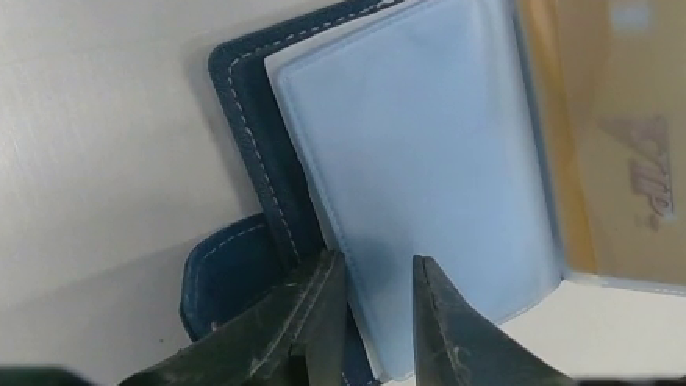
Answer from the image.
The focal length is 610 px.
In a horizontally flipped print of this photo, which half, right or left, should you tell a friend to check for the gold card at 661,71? left
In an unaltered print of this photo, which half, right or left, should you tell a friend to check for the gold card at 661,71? right
